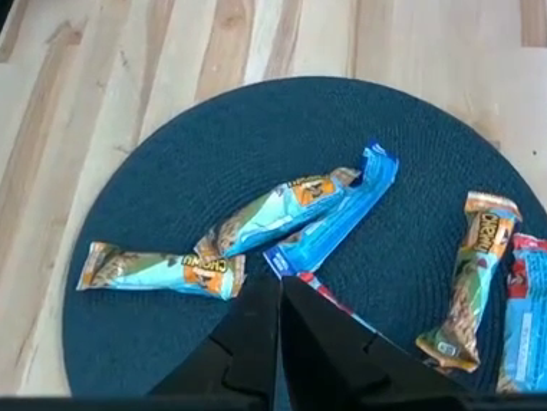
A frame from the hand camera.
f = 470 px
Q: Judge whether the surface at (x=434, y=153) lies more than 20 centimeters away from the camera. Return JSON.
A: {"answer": true}
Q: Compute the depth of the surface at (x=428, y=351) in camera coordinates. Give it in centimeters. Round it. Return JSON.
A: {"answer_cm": 31}
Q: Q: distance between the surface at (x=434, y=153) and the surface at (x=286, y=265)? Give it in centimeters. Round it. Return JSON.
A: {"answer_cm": 15}
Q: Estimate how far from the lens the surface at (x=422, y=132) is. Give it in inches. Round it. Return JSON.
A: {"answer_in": 16}
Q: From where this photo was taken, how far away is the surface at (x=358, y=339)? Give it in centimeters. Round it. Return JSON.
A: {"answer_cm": 7}
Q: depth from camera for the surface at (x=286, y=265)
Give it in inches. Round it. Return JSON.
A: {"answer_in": 13}
